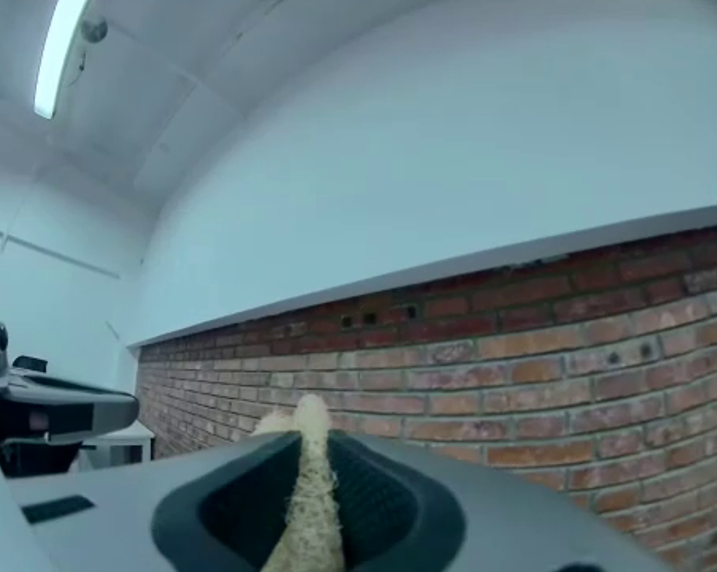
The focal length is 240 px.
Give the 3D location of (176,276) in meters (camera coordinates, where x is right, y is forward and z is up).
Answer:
(-1.089, 1.207, 0.082)

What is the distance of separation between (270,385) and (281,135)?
114.6 cm

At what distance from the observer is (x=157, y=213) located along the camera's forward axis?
2249 mm

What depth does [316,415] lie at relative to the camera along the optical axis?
0.363 ft

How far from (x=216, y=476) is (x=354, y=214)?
63.6 centimetres

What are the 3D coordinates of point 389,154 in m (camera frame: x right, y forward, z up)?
(0.094, 0.649, 0.369)

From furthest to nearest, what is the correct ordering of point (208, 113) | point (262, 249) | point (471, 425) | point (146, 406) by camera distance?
point (208, 113) > point (146, 406) > point (262, 249) > point (471, 425)

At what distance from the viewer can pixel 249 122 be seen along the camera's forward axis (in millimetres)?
1440

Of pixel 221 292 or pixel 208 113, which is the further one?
pixel 208 113

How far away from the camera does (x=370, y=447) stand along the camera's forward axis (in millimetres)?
83

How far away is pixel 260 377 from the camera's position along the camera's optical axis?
785 mm

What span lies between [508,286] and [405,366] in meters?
0.31

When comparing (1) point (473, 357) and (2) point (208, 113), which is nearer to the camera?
(1) point (473, 357)

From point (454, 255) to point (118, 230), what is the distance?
10.095 ft

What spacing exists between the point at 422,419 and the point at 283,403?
0.45 metres

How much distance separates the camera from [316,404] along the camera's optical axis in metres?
0.12

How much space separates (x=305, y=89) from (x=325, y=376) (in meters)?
1.47

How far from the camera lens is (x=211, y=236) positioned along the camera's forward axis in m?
1.08

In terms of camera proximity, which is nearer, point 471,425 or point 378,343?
point 471,425

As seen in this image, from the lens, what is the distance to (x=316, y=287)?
615 millimetres

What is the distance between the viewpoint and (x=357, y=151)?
28.42 inches

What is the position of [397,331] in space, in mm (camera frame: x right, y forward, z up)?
(102, 620, -118)

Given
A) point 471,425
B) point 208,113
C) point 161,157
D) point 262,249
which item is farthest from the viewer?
point 161,157
